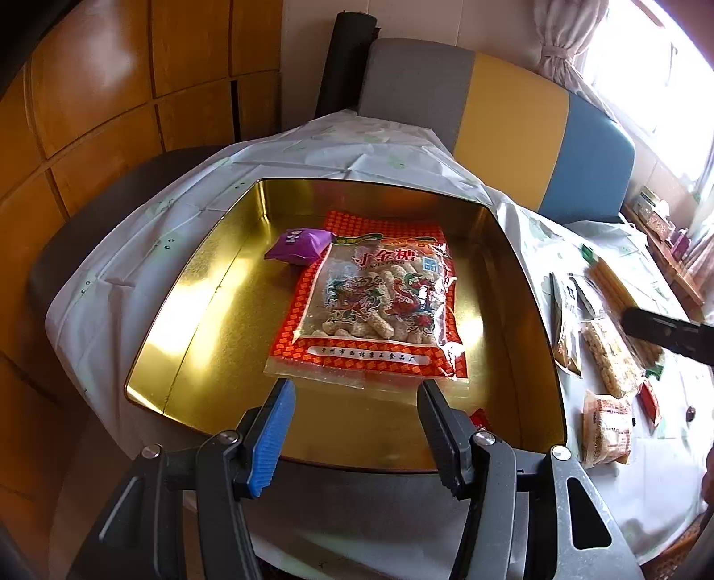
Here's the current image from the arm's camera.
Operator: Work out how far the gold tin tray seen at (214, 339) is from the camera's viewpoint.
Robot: 20.3 centimeters.
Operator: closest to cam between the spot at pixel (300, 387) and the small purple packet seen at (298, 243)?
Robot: The spot at pixel (300, 387).
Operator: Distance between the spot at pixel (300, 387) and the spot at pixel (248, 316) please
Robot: 8.0 centimeters.
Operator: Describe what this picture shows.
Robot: A black robot gripper faces a shiny container holding packaged snacks on a cloth-covered table, with more packets to the right and a striped chair back behind it.
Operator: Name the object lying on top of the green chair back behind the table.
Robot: The chair back isn't green; it has grey, yellow and blue panels, and no object is seen lying on top of it.
